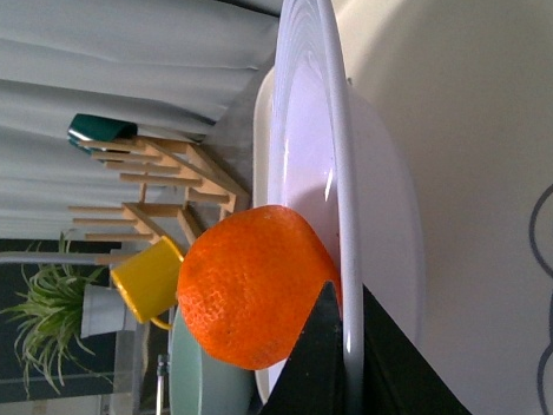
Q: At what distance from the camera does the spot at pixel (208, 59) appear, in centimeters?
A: About 42.2 centimeters.
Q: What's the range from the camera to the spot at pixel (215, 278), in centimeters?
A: Roughly 16.7 centimeters from the viewpoint.
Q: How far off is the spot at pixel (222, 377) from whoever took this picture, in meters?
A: Roughly 0.367 meters.
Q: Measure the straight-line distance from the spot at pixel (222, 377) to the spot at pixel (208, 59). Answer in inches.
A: That's roughly 10.7 inches.
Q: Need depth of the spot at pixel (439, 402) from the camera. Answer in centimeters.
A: 6.7 centimeters.
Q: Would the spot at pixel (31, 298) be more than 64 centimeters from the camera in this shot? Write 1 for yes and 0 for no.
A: 1
